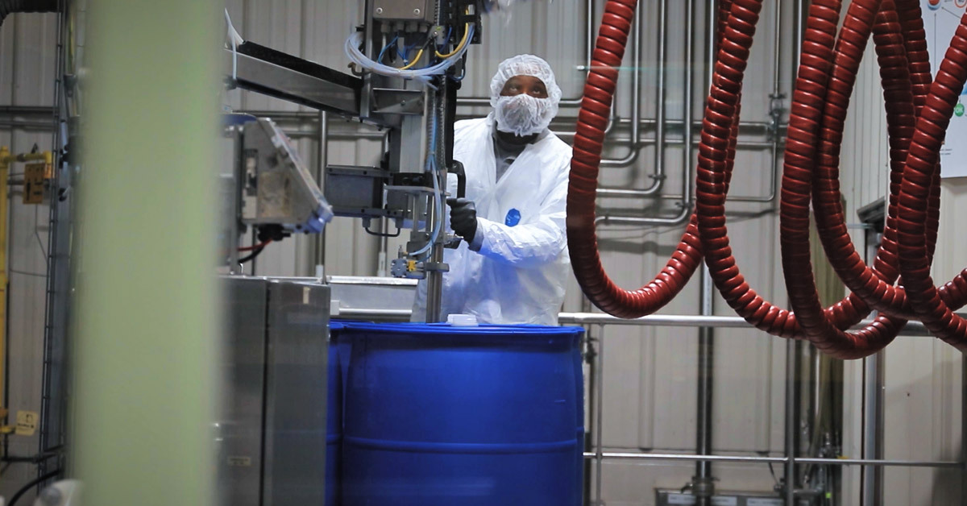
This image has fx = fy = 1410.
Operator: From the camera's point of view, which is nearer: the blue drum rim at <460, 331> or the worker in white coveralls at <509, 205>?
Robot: blue drum rim
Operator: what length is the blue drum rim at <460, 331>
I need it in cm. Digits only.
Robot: 57
